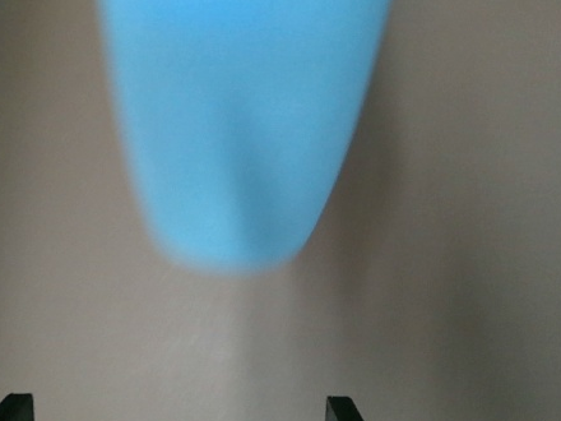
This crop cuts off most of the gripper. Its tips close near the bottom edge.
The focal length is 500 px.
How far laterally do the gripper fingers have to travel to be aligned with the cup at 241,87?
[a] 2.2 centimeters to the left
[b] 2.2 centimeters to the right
b
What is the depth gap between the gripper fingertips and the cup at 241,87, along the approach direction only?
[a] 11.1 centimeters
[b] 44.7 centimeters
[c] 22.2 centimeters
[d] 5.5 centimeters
d
